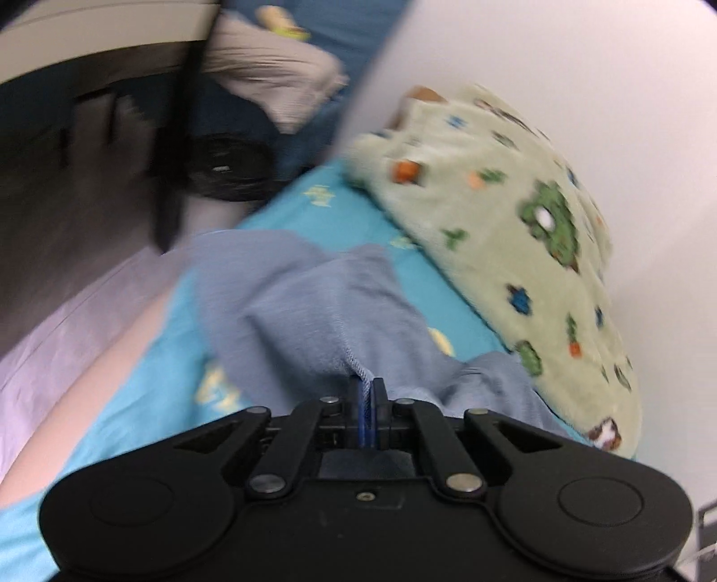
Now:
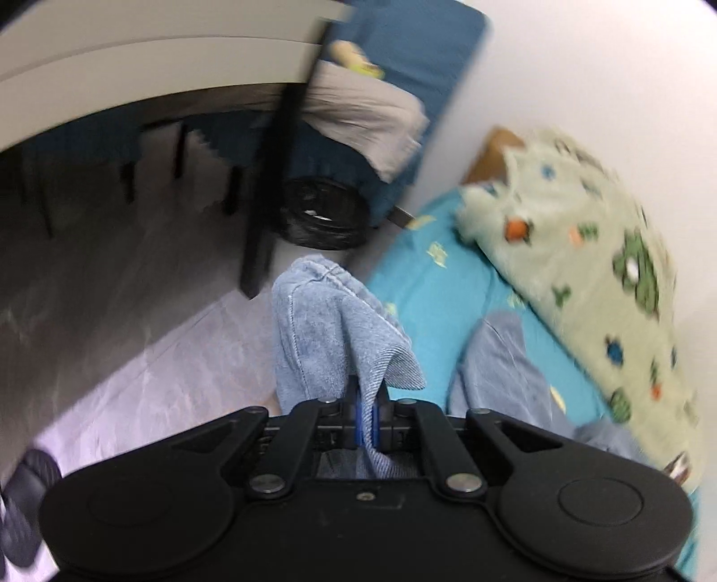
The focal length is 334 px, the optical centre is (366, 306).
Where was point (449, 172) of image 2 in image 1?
[370, 132]
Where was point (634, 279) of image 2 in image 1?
[548, 229]
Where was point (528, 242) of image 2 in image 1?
[418, 184]
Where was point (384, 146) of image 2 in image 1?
[287, 99]
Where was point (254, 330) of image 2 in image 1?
[162, 284]
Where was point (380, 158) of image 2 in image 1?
[282, 111]
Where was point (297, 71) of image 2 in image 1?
[195, 29]
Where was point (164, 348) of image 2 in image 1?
[80, 303]
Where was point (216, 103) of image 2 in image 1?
[139, 68]
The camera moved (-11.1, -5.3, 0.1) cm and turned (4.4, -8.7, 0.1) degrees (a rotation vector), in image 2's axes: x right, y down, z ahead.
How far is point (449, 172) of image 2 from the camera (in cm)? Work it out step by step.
Match in image 1: (370, 132)
Lens distortion: too large to triangulate
Depth ≈ 103.9 cm
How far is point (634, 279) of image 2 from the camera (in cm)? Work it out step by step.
Match in image 1: (548, 229)
Lens distortion: too large to triangulate
Depth ≈ 49.8 cm
